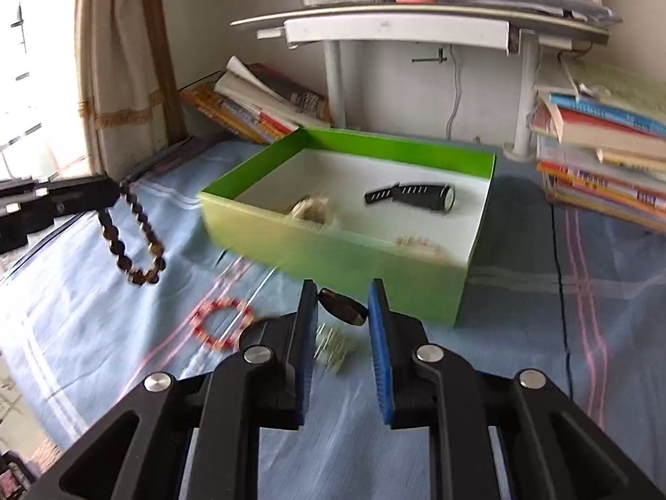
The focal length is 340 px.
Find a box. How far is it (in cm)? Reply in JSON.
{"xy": [342, 166], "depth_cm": 46.8}
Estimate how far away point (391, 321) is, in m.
0.090
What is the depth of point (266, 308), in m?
0.293
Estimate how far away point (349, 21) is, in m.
0.320
